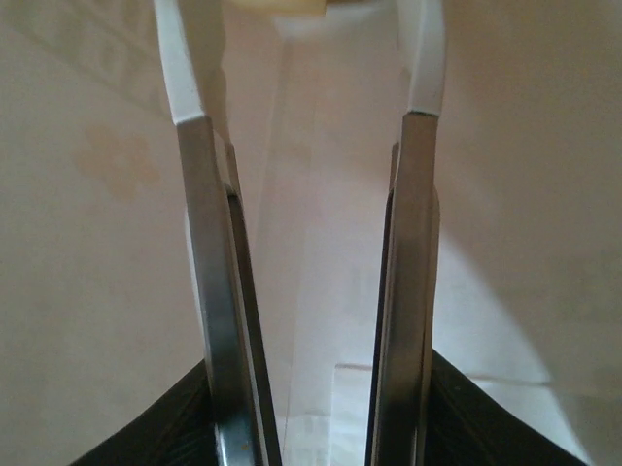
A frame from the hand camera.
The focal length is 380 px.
- For point (529, 386) and point (221, 265), which is farther from the camera? Tell me briefly.
- Point (529, 386) is farther.
- What's the range from the camera to point (170, 183), in cm? A rough figure will do. Tell me briefly.
- Point (170, 183) sits about 28 centimetres away.
- In three-dimensional space, how far apart are point (528, 100) and point (586, 96), in cm? A rough figure will do. Tell me briefly.
- 2 centimetres or so.
- Please tell me the depth of point (586, 96) as seen from the camera. (in cm) A rough figure will do. Tell me briefly.
- It's roughly 13 centimetres from the lens.
- Point (297, 178) or point (528, 100): which one is farther away from the camera? Tell me briefly.
- It would be point (297, 178).
